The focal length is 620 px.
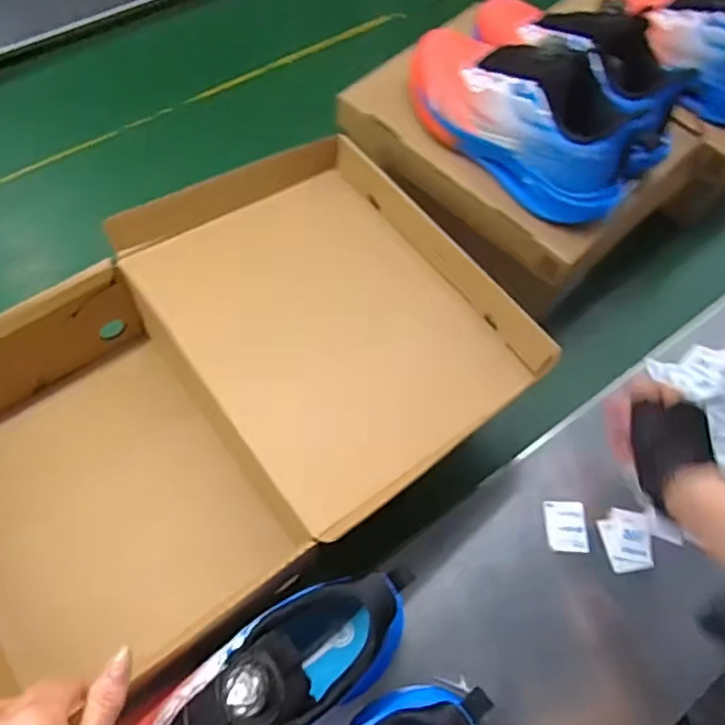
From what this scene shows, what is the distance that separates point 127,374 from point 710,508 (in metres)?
0.566

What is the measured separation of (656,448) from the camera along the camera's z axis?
48.3 centimetres

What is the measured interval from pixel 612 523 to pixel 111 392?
0.527 m

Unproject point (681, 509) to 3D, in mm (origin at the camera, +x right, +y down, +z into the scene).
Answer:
(227, 105, 444)

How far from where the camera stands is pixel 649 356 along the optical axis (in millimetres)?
658

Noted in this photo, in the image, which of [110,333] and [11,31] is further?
[11,31]

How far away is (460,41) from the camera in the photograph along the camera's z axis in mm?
630

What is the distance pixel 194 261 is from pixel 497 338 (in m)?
0.301

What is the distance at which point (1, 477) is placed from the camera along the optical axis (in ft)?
2.068

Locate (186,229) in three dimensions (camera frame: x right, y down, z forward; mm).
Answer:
(-170, -129, 606)

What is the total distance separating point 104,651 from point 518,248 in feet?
2.005

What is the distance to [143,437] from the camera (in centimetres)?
71.0

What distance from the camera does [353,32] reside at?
3.019ft

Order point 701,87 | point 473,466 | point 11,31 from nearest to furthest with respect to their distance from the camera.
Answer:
1. point 473,466
2. point 701,87
3. point 11,31

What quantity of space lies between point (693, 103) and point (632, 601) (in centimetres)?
53.3

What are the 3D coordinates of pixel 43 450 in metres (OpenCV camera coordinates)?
(-0.335, 0.092, 0.656)

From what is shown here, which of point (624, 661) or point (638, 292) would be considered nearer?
point (624, 661)

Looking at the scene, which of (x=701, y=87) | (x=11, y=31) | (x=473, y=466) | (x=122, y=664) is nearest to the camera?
(x=122, y=664)

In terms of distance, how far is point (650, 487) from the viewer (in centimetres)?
47.6

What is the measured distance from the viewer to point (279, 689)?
1.269ft

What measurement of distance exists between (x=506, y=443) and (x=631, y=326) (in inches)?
8.30

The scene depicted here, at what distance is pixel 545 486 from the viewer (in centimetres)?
59.3

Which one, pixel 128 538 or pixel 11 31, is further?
pixel 11 31
